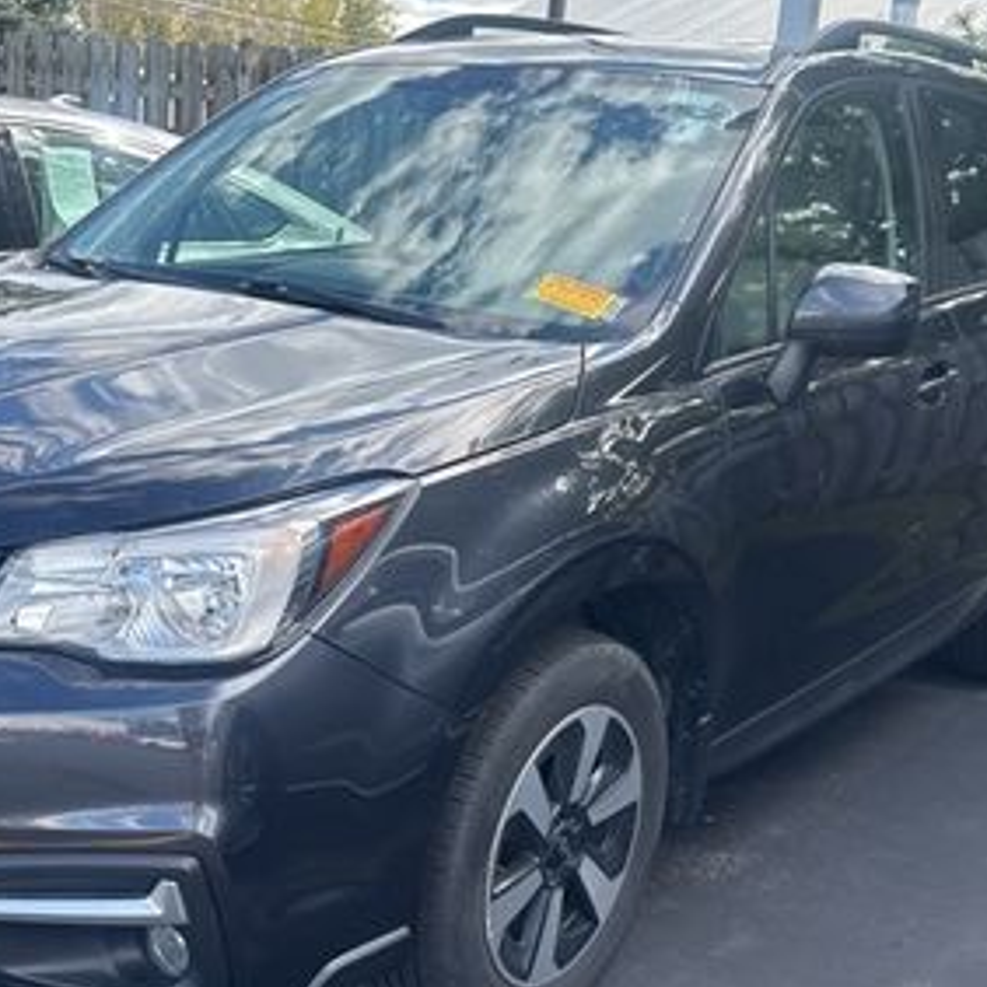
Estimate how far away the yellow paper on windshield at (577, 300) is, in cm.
329.7
